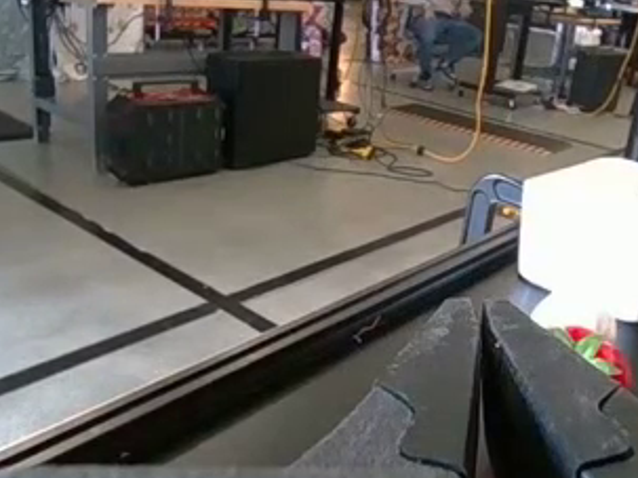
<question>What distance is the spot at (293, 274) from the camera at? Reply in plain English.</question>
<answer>The distance from the camera to the spot at (293, 274) is 102.0 inches.</answer>
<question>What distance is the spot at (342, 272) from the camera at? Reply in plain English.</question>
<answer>The distance from the camera to the spot at (342, 272) is 103.1 inches.</answer>
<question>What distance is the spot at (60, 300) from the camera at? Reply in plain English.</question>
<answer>The distance from the camera to the spot at (60, 300) is 90.2 inches.</answer>
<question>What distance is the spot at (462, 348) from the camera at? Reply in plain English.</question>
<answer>The distance from the camera to the spot at (462, 348) is 3.3 inches.</answer>
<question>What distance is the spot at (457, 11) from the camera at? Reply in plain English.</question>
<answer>The distance from the camera to the spot at (457, 11) is 201.4 inches.</answer>
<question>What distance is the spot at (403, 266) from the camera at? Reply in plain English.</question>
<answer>The distance from the camera to the spot at (403, 266) is 107.0 inches.</answer>
